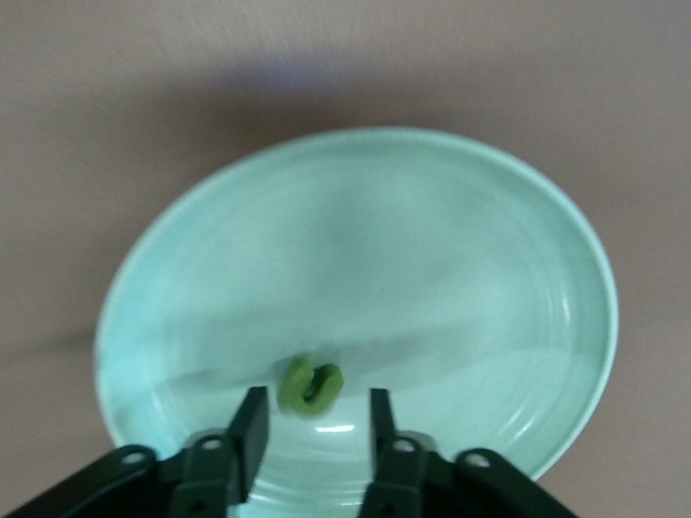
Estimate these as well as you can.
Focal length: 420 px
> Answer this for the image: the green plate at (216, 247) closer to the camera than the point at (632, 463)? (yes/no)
yes
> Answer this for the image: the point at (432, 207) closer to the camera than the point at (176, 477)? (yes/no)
no
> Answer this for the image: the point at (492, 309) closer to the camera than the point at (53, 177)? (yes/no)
no
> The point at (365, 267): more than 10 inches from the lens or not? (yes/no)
no
